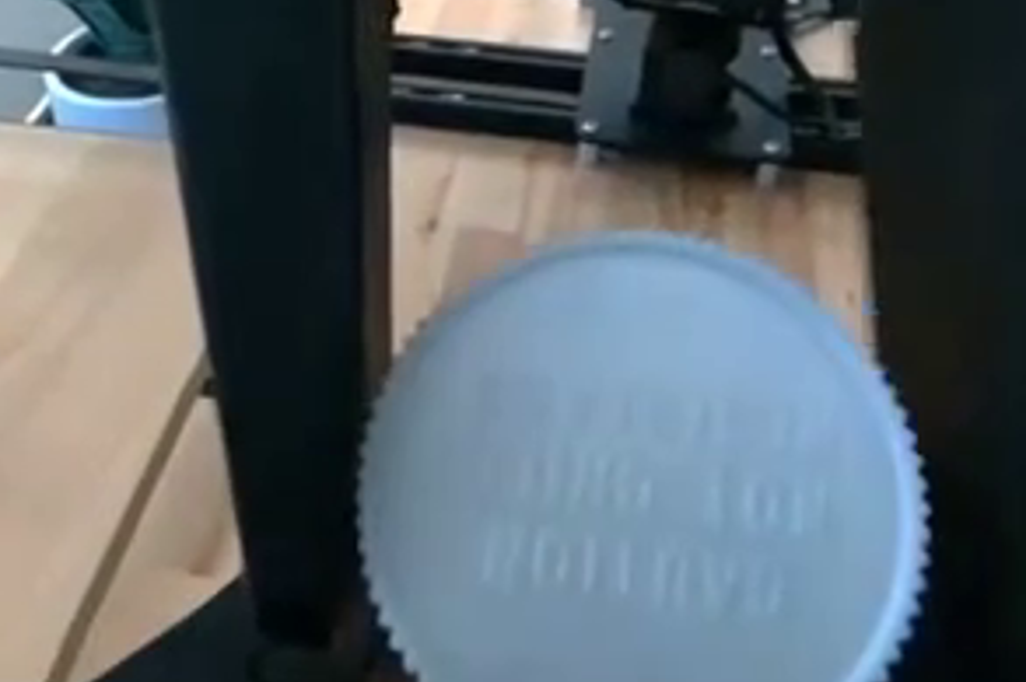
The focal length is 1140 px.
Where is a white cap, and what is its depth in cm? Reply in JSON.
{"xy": [642, 512], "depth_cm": 6.2}
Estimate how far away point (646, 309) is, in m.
0.065
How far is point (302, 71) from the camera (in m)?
0.062
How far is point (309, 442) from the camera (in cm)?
6.7
